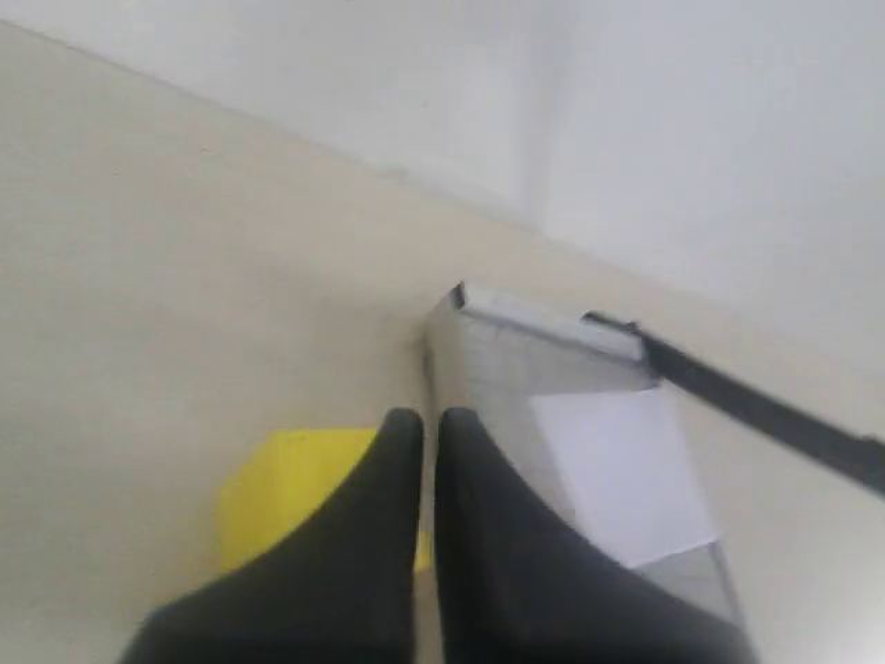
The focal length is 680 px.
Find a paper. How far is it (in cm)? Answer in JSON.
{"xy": [616, 443], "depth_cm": 42.9}
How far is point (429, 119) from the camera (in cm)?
50.1
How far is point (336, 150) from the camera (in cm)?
51.7
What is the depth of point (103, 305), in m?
0.345
